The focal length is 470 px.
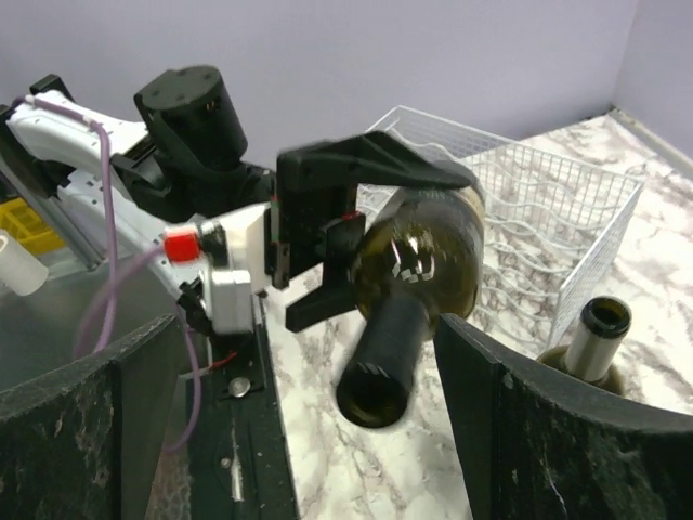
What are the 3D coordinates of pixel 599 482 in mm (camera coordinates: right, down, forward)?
(33, 29, 61)

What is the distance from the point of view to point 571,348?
0.349m

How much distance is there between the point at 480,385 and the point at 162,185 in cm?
33.8

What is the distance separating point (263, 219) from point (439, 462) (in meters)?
0.388

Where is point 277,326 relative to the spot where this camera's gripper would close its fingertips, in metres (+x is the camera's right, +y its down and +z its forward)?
(-0.092, 0.080, 0.553)

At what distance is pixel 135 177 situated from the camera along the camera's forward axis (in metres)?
0.388

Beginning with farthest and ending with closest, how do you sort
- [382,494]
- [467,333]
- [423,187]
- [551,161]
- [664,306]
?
[551,161]
[664,306]
[382,494]
[423,187]
[467,333]

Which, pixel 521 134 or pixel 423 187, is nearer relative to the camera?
pixel 423 187

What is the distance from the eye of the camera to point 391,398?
168 mm

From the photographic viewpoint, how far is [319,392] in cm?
62.2

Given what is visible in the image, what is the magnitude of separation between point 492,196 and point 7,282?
2.826ft

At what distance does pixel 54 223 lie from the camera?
2.524ft

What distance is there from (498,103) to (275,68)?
0.420 meters

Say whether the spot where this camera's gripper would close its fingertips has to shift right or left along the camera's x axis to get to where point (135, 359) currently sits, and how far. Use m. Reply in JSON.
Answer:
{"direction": "left", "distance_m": 0.039}

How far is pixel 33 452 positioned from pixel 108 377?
0.026 m

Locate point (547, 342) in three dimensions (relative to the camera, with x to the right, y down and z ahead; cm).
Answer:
(25.8, 10.7, 61.2)

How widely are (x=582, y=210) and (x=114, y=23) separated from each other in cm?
74.1

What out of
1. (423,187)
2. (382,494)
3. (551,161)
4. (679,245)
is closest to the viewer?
(423,187)

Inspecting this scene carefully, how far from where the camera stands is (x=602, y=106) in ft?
3.104

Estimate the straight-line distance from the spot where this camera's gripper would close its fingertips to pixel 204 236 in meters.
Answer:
0.139

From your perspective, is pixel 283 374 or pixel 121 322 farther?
pixel 121 322

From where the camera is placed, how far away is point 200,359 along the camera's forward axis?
684mm

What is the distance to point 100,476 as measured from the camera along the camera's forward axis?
91 millimetres

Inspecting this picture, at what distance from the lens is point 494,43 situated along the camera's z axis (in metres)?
0.790

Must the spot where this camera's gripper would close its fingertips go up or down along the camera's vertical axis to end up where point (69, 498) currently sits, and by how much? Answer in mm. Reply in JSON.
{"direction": "down", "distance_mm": 23}

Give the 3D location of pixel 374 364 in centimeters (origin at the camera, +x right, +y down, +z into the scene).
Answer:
(1.0, 3.8, 16.9)

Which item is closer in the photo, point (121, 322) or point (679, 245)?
point (679, 245)
